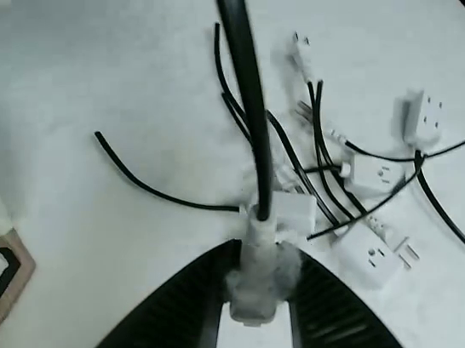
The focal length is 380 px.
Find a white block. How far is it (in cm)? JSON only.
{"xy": [289, 210], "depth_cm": 28.3}
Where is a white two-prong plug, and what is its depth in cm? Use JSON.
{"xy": [252, 284], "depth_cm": 12.0}
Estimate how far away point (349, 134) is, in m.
0.344
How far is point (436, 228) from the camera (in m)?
0.333
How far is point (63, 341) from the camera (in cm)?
24.3
